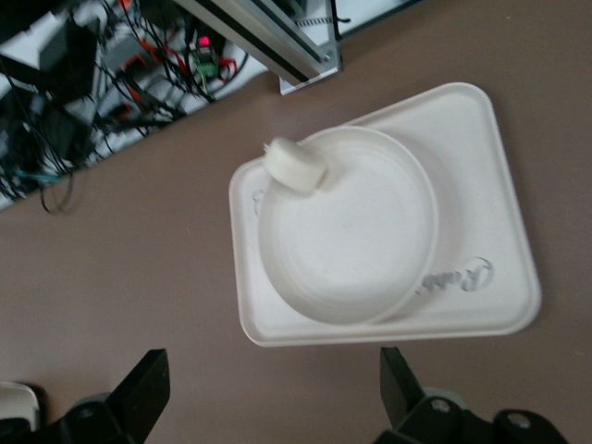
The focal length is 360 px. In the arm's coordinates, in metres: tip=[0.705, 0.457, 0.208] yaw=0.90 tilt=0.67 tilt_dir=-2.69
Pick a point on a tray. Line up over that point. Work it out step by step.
Tray: pixel (479, 290)
Going straight down, the gripper lands at: (414, 315)
Offset right in the image: about 0.056 m
Offset up in the image: about 0.023 m
Image right, in the arm's axes = (cos(yaw), sin(yaw)) = (cos(0.90), sin(0.90)) = (0.622, 0.783)
Image up, in the arm's axes = (-sin(yaw), cos(yaw)) = (-0.783, 0.622)
Move = offset right * image right + offset up * image up = 0.056 * (0.622, 0.783) + 0.023 * (-0.783, 0.622) = (0.017, 0.058) m
New position = tip + move = (0.705, 0.457) + (0.017, 0.058) = (0.722, 0.515) m
Distance to move = sqrt(0.017^2 + 0.058^2) = 0.060 m
Already lined up (within 0.02 m)? 0.060 >= 0.02, so no
